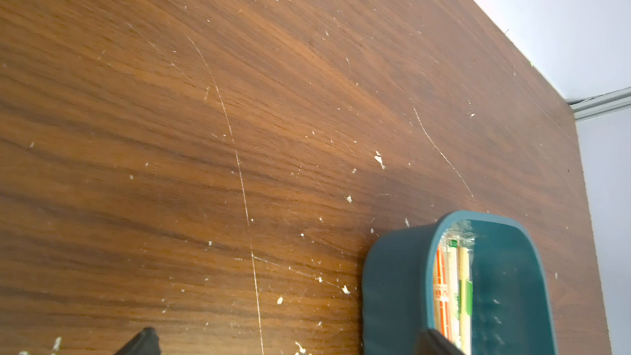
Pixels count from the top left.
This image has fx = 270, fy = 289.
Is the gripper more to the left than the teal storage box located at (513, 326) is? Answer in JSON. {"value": true}
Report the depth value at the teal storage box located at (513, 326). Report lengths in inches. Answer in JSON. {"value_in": 9.4}
